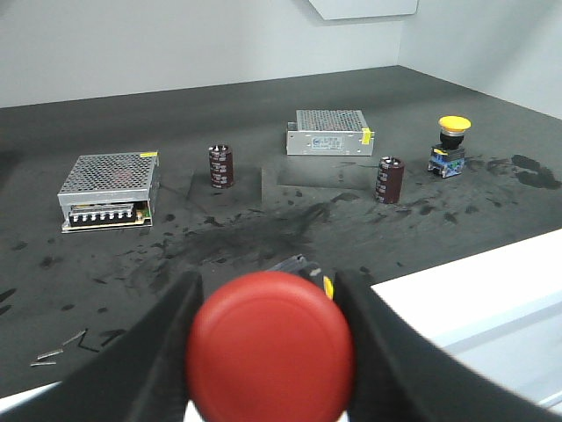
Question: How far away does the spot at pixel (267, 90) sit from the point where this was shot? Use metres. No need to be exact. Just the number.
Answer: 0.97

Question: The spot at pixel (136, 350) — depth? Use metres. No need to be exact. Just the number.
Answer: 0.08

Question: Which is the more faraway one, the spot at pixel (408, 403) or the spot at pixel (27, 260)?
Answer: spot at pixel (27, 260)

Question: Which is further off, the spot at pixel (151, 345) or the spot at pixel (421, 65)?
Answer: spot at pixel (421, 65)

